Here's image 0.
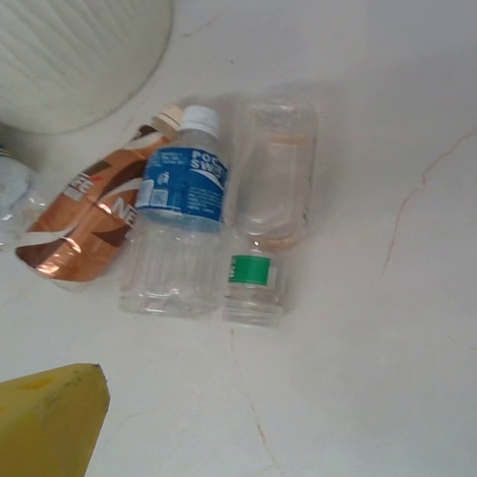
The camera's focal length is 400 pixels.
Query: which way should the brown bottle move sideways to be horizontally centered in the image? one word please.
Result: Right
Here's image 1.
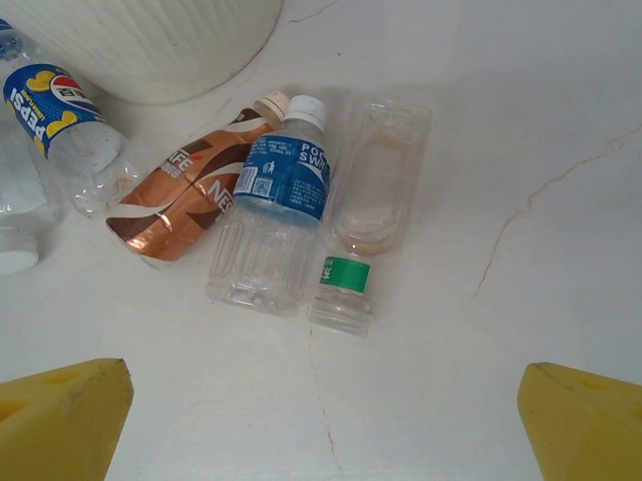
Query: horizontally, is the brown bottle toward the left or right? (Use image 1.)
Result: Left
